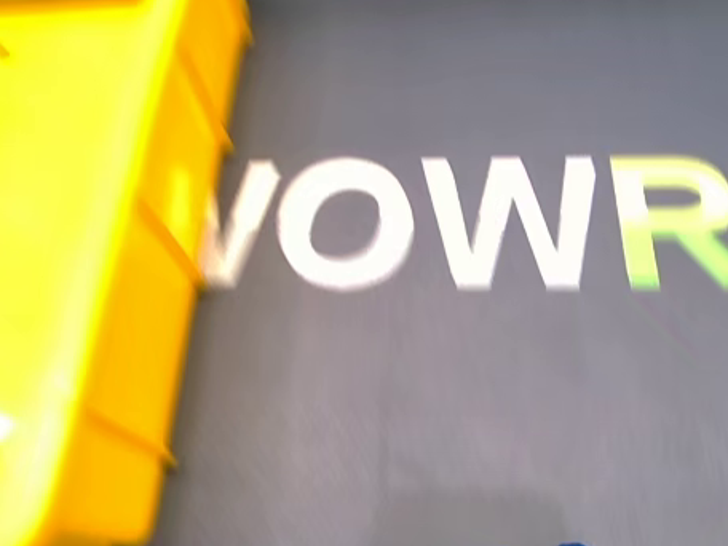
Assess if the bin near (122, 369) is at a larger distance from the camera than pixel (656, 96). Return a boolean.
Answer:
false
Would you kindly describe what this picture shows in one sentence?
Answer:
A slightly blurry view shows part of a yellow plastic bin on the left, beside a dark grey surface printed with large white letters and a yellow-green letter R at the right edge.
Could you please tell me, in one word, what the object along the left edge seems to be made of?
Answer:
Plastic
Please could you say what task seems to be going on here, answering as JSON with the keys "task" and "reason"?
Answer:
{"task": "unclear", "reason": "No gripper or object being handled can be clearly seen, so the task can't be told from this view."}
From the bin near (122, 369), how far is pixel (18, 117) (inches)? Round it. Tell me briefly.
Answer:
About 7 inches.
